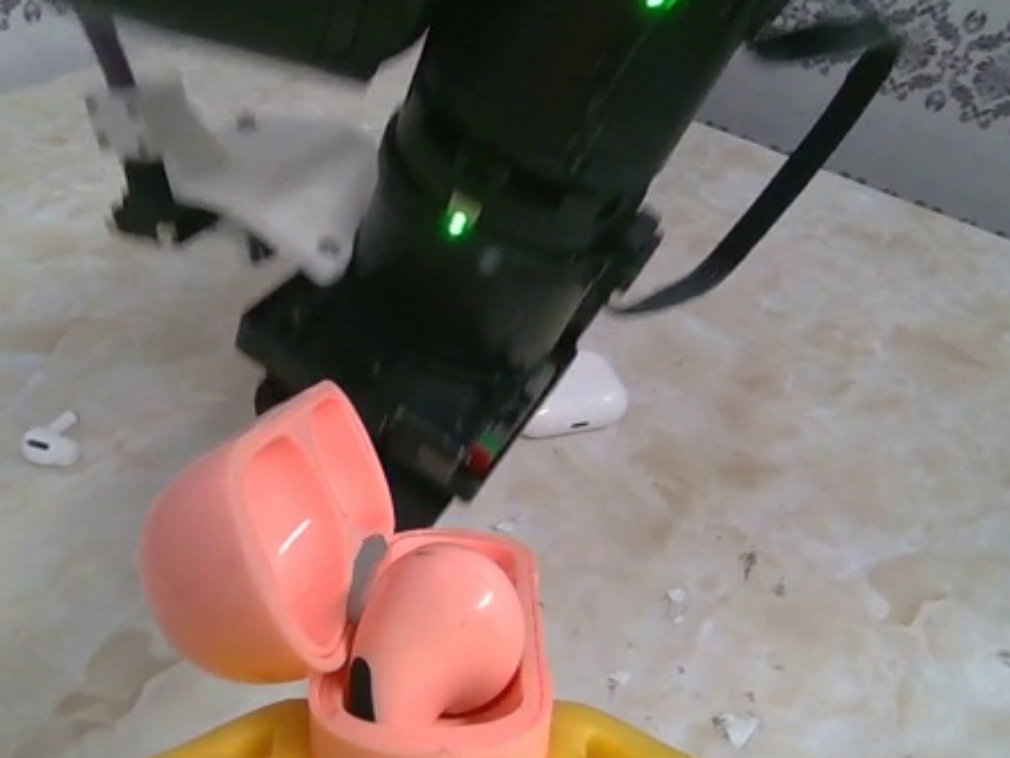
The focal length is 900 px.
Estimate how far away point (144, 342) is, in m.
0.436
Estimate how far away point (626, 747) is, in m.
0.078
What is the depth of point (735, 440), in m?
0.421
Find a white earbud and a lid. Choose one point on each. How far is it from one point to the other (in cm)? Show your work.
White earbud: at (48, 447), depth ≈ 36.7 cm
Lid: at (255, 536), depth ≈ 6.9 cm
Difference in the image plane ≈ 14.0 cm
Depth difference = 36.7 - 6.9 = 29.8 cm
Distance = sqrt(difference in the image plane^2 + depth difference^2) = sqrt(14.0^2 + 29.8^2) = 32.9 cm
